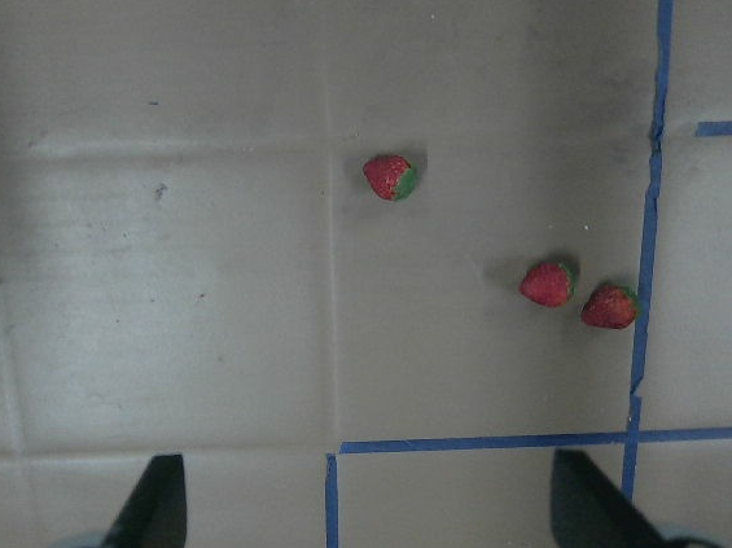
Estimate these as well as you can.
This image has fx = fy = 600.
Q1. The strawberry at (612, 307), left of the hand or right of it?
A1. right

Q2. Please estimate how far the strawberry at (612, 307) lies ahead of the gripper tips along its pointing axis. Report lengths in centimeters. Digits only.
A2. 27.8

